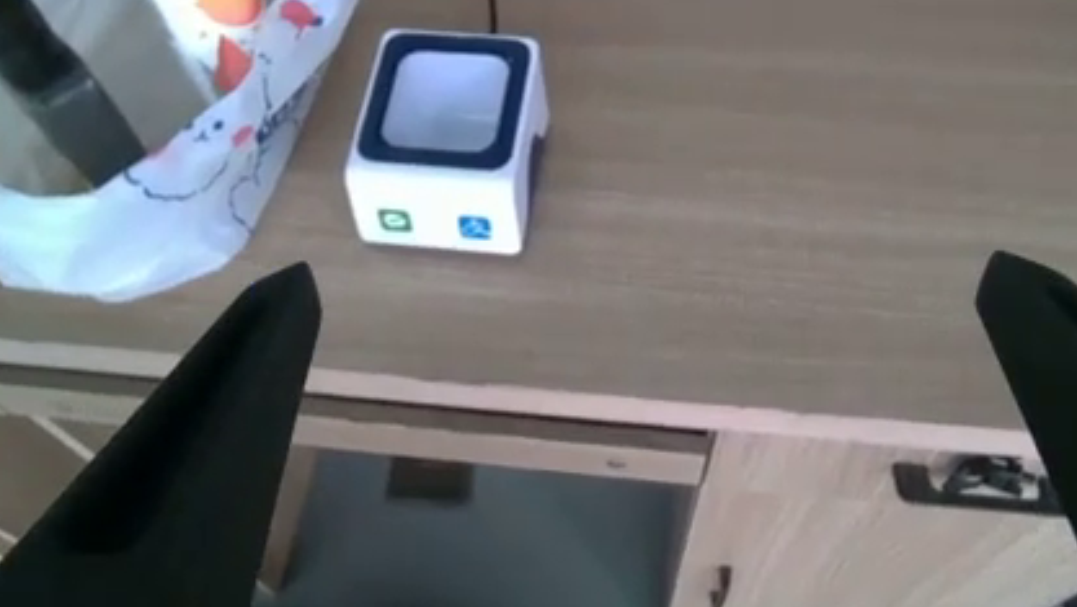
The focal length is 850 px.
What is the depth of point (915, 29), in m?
0.57
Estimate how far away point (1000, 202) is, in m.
0.49
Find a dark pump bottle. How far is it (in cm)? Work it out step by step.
Pixel: (45, 73)
Edges: (17, 96), (74, 52)
Size in the image = √((74 - 17)² + (96 - 52)²) = 72 px
Actual size ≈ 3.6 cm
Depth = focal length × actual size / size in the image = 850 × 3.6 / 72 = 42.5 cm
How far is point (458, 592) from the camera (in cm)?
104.6
